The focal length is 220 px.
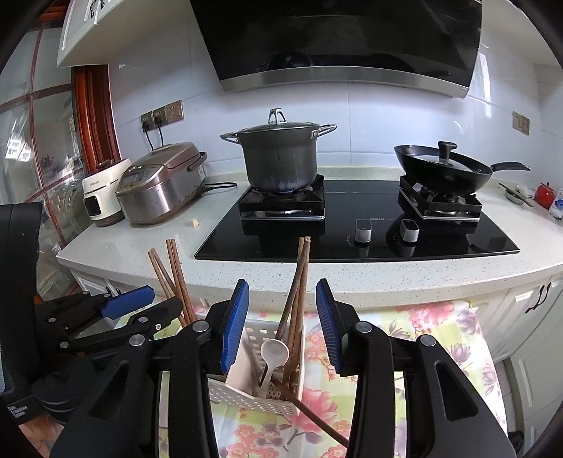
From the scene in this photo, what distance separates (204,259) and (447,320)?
52.4cm

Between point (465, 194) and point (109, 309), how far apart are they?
69.8 cm

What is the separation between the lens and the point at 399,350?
69mm

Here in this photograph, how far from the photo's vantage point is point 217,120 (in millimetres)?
775

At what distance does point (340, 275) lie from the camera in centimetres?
35.4

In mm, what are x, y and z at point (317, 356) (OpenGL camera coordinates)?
(59, -209, -321)

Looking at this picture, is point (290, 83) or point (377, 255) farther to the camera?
point (290, 83)

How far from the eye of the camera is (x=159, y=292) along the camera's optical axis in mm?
441

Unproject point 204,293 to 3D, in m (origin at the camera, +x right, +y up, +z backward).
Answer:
(-0.146, -0.113, -0.376)

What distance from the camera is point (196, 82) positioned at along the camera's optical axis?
0.688 metres

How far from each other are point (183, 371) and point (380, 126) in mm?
877

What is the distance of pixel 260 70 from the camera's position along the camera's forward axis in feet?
1.837

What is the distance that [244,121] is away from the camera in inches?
30.15

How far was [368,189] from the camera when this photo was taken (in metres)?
0.664

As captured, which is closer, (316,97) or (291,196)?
(291,196)

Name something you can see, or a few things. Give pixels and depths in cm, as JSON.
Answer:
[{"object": "white spoon", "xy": [273, 356], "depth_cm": 22.1}, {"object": "rice cooker", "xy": [162, 183], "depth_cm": 56.0}, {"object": "lidded pan", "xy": [443, 171], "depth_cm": 37.9}, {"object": "lidded pot", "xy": [280, 155], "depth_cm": 46.3}]

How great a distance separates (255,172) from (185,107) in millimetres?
576

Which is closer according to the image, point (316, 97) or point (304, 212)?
point (304, 212)
